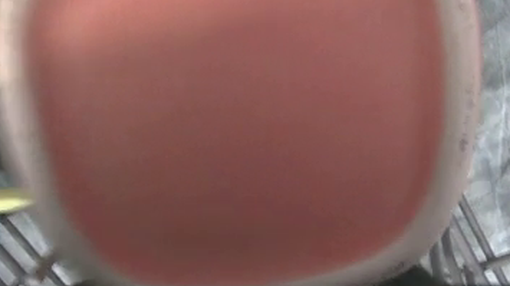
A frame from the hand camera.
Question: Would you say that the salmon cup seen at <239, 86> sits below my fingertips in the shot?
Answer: no

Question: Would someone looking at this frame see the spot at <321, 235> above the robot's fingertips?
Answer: no

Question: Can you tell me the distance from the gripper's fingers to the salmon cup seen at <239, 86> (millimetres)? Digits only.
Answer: 74

